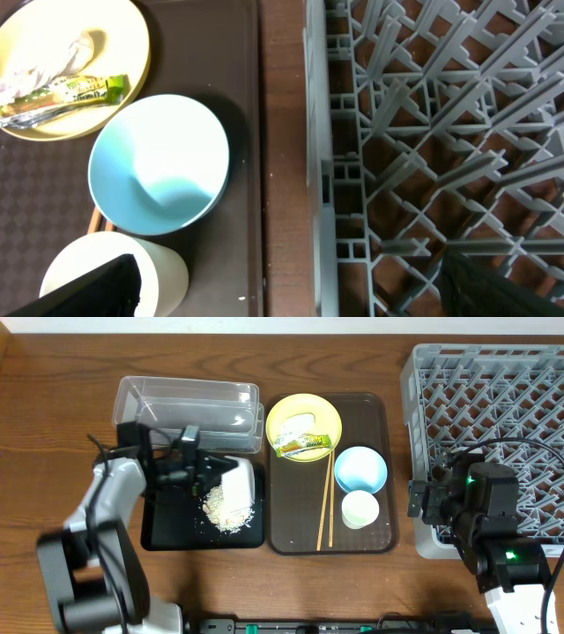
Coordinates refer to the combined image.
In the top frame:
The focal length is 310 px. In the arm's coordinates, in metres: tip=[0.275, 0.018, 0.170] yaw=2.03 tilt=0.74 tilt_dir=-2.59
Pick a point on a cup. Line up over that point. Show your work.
Cup: at (163, 274)
Spot straight below the gripper: (299, 270)
Offset right in the picture ≈ -0.089 m
Offset up in the picture ≈ -0.003 m
Picture right, in the arm's axes = (cos(yaw), sin(yaw)) = (cos(2.03), sin(2.03)) = (-0.443, 0.896)
Picture up, in the arm's axes = (-sin(yaw), cos(yaw)) = (-0.896, -0.443)
Move = offset right × picture right + offset up × picture up = -0.089 × (-0.443, 0.896) + (-0.003) × (-0.896, -0.443) = (0.042, -0.078) m
New position = tip + move = (0.275, 0.018) + (0.042, -0.078) = (0.317, -0.060) m
Length of the move = √(0.042² + (-0.078)²) = 0.089 m
Lined up before moving (within 0.02 m)? 0.089 ≥ 0.02, so no
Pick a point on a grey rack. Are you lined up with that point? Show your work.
Grey rack: at (455, 141)
Spot straight below the gripper: (299, 270)
Offset right in the picture ≈ 0.140 m
Offset up in the picture ≈ 0.110 m
Picture right, in the arm's axes = (cos(yaw), sin(yaw)) = (cos(2.03), sin(2.03)) = (-0.443, 0.896)
Picture up, in the arm's axes = (-sin(yaw), cos(yaw)) = (-0.896, -0.443)
Move = offset right × picture right + offset up × picture up = 0.140 × (-0.443, 0.896) + 0.110 × (-0.896, -0.443) = (-0.161, 0.077) m
New position = tip + move = (0.275, 0.018) + (-0.161, 0.077) = (0.114, 0.095) m
Length of the move = √((-0.161)² + 0.077²) = 0.178 m
Lined up (within 0.02 m)? 0.178 ≥ 0.02, so no
